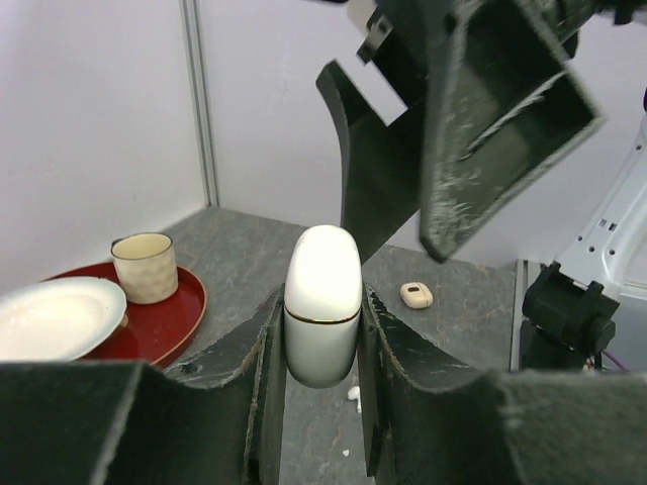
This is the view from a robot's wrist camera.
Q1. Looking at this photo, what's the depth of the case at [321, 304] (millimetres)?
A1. 109

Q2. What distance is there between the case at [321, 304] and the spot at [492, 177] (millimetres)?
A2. 81

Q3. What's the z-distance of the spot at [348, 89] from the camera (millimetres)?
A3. 228

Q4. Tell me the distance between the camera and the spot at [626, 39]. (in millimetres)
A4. 569

